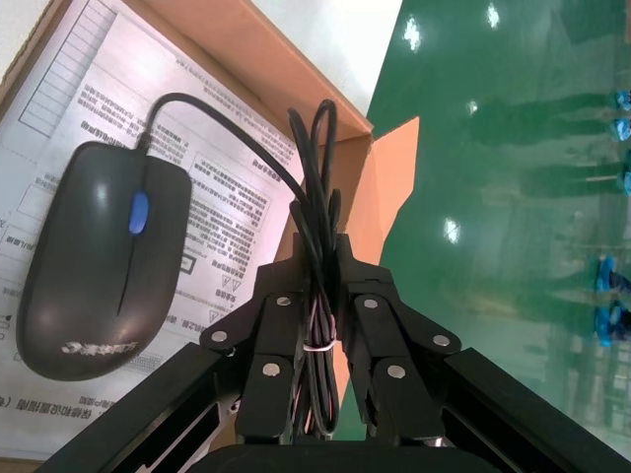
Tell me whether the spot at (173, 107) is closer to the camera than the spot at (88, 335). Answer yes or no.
No.
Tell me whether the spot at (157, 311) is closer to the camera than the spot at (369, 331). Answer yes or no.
No.
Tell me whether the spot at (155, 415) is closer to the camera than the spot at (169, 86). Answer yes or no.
Yes.
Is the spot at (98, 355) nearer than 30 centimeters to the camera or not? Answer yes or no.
Yes.
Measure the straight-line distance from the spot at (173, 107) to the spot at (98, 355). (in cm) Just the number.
13
